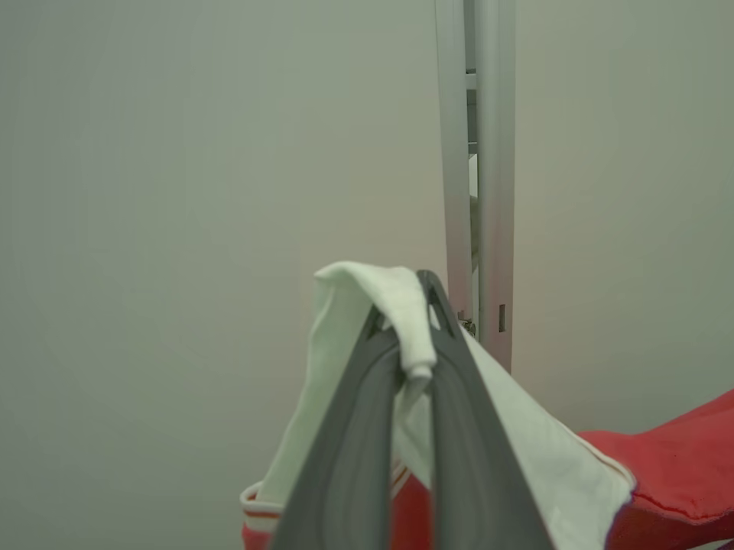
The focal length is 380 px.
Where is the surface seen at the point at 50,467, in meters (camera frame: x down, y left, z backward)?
(0.181, 0.296, -0.363)

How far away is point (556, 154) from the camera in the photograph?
38.7cm

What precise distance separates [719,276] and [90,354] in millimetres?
750

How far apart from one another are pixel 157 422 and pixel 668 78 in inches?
26.54

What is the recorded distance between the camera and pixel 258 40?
0.310 meters

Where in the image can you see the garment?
(375, 294)

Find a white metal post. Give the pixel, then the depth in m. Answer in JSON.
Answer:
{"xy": [495, 153], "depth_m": 0.372}

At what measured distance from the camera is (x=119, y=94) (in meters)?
0.314

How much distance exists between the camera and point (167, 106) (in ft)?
1.041

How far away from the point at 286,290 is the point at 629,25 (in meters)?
0.475

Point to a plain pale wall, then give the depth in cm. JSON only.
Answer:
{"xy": [100, 192], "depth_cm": 33.2}

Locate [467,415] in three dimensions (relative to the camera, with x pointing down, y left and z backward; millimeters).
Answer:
(24, -18, -64)

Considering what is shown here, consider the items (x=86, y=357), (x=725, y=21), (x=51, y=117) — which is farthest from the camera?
(x=725, y=21)

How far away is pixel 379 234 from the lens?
1.215ft

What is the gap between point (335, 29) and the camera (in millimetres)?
319

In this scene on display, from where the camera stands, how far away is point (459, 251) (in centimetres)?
39.1

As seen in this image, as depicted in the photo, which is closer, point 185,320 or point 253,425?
point 185,320

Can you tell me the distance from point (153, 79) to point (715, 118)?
63.2cm

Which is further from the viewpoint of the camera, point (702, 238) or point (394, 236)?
point (702, 238)

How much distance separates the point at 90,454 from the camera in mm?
366
